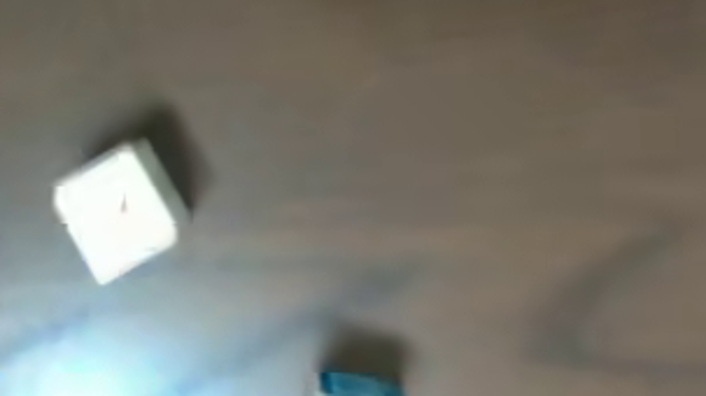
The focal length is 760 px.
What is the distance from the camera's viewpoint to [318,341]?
0.264 meters

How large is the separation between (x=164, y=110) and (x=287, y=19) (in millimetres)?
51

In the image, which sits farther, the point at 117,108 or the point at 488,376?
the point at 488,376

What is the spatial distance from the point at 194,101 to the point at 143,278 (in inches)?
2.52

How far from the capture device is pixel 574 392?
27.3 centimetres

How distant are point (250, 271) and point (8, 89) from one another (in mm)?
105

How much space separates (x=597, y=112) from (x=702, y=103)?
3.3cm

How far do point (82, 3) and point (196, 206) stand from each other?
79 mm

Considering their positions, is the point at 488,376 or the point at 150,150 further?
the point at 488,376

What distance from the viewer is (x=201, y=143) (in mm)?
253

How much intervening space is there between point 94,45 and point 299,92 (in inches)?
2.81

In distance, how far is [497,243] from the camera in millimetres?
265

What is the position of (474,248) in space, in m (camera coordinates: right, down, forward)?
(0.039, 0.017, 0.264)

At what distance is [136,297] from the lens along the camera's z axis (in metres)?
0.257

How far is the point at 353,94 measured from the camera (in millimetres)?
255

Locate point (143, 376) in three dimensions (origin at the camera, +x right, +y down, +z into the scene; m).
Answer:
(-0.074, 0.063, 0.260)

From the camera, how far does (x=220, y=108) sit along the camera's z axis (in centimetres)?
25.2

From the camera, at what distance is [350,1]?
0.826 feet

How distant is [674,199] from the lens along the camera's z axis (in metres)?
0.268

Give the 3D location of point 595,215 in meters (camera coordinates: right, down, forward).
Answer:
(0.078, 0.006, 0.266)
